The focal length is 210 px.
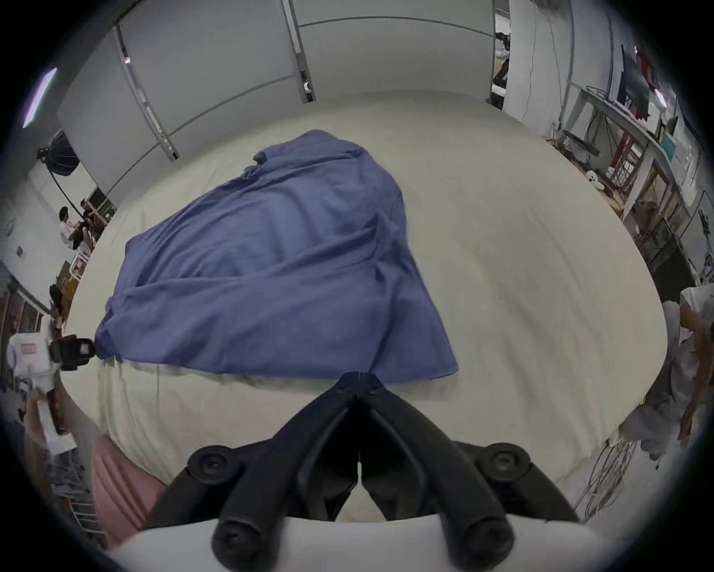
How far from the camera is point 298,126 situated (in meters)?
0.458

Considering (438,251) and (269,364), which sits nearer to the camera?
(269,364)

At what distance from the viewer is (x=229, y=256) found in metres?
0.250

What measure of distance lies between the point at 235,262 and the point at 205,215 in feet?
0.567

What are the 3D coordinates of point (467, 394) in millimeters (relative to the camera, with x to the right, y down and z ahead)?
(92, 90, 146)

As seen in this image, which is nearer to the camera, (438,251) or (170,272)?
(438,251)

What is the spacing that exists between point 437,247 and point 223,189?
0.381m

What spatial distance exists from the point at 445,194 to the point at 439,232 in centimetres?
7.4

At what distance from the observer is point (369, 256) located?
217mm

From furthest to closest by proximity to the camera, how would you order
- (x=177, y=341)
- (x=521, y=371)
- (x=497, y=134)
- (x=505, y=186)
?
(x=497, y=134)
(x=505, y=186)
(x=177, y=341)
(x=521, y=371)

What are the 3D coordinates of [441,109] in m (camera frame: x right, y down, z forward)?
(0.253, -0.523, 0.449)

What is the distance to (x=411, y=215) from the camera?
0.791 feet

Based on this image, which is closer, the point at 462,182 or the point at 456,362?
the point at 456,362

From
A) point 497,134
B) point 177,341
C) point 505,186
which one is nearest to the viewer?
point 177,341

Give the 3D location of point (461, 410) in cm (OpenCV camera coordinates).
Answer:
(8.6, 10.1, 14.1)

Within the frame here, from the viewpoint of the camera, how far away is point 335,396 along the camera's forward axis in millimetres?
84

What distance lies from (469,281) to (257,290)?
22.1cm

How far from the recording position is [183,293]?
23.5 cm

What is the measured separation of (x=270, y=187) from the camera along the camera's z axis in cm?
30.0

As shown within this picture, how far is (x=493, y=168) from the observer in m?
0.280

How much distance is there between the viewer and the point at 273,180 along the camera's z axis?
30.0 centimetres

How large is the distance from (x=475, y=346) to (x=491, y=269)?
8.6 centimetres

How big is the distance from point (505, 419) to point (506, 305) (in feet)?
0.355
